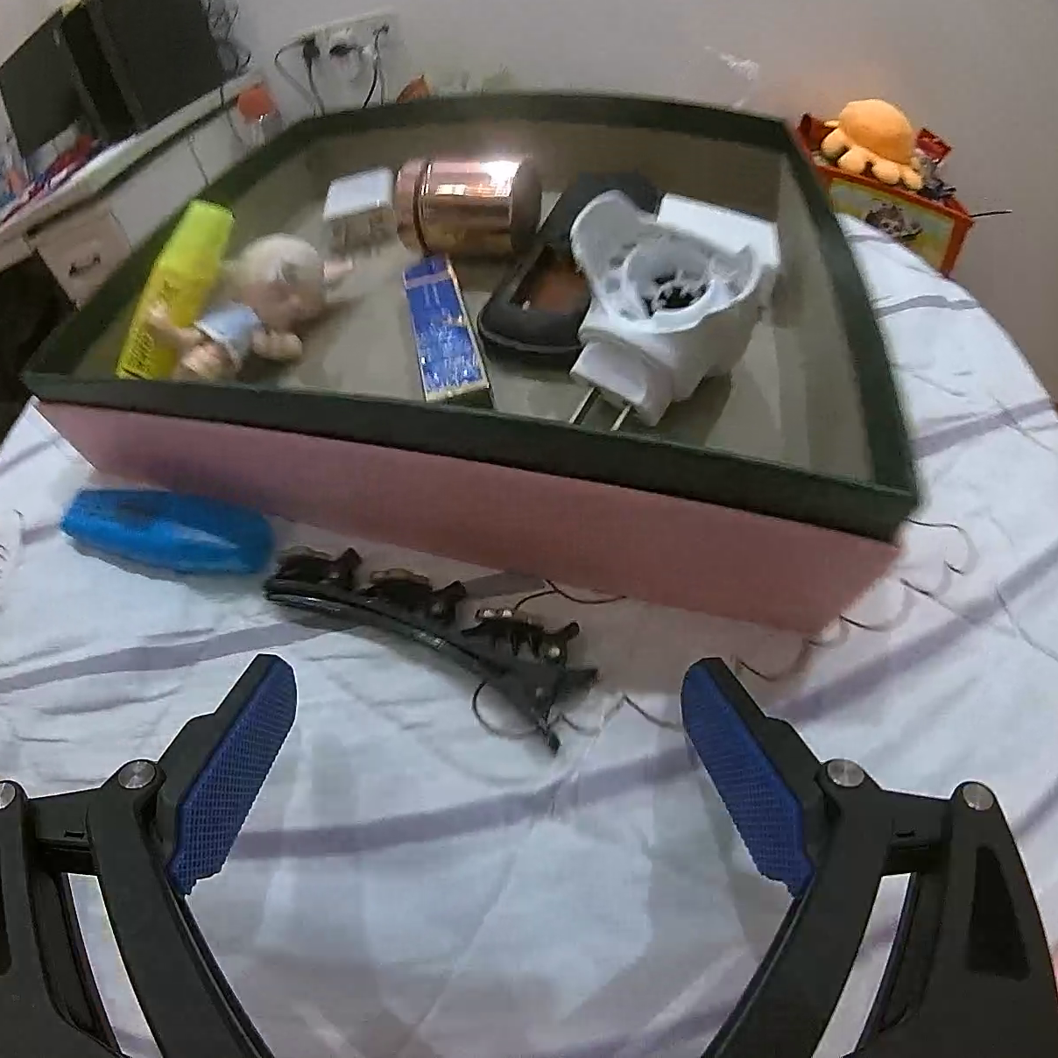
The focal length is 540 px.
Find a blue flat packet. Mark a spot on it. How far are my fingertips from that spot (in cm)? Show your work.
Where the fingertips would meet: pixel (488, 669), depth ≈ 12.9 cm
Blue flat packet: pixel (447, 331), depth ≈ 16.8 cm
Forward = object depth - fingertip depth = 16.8 - 12.9 = 3.9 cm
Right of the fingertips ≈ -1.3 cm
Down from the fingertips ≈ -9.7 cm
Distance = sqrt(forward^2 + right^2 + down^2) = sqrt(3.9^2 + (-1.3)^2 + (-9.7)^2) = 10.5 cm
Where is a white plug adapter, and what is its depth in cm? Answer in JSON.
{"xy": [670, 296], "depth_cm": 13.9}
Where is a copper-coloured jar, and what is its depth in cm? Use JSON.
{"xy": [469, 204], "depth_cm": 18.3}
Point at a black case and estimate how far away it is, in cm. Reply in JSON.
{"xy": [539, 296], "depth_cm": 17.9}
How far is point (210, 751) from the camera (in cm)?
7.5
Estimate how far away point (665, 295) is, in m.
0.139
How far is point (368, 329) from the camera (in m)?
0.200
